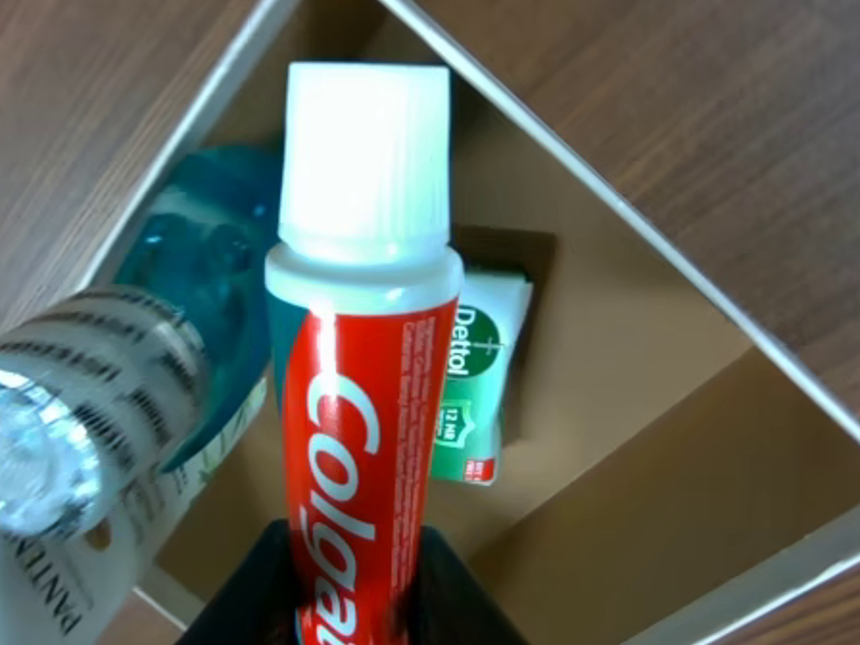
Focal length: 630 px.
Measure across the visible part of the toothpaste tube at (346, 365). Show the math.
Real size ≈ 1.9 cm
Edges: (275, 365), (446, 365)
Size in pixels = 446 − 275 = 171 px
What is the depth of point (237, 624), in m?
0.06
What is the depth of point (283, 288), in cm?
6.4
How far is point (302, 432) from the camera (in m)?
0.07
